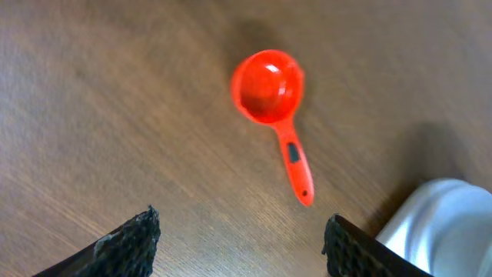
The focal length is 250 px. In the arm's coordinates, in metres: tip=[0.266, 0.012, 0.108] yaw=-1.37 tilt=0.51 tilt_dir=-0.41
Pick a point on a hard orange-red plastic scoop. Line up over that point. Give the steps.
Hard orange-red plastic scoop: at (267, 84)
Where the gripper would land: (200, 170)
Offset right in the picture ≈ 0.058 m
Offset up in the picture ≈ 0.077 m
Picture right, in the arm's axes = (cos(yaw), sin(yaw)) = (cos(-1.37), sin(-1.37)) = (0.199, -0.980)
Picture up, in the arm's axes = (-sin(yaw), cos(yaw)) = (0.980, 0.199)
Move = offset right * picture right + offset up * picture up = 0.058 * (0.199, -0.980) + 0.077 * (0.980, 0.199) = (0.087, -0.042) m
Target = tip + move = (0.266, 0.012) + (0.087, -0.042) = (0.353, -0.030) m
Length of the move = sqrt(0.087^2 + (-0.042)^2) = 0.097 m
Lined up before moving (within 0.02 m)? 0.097 >= 0.02, so no
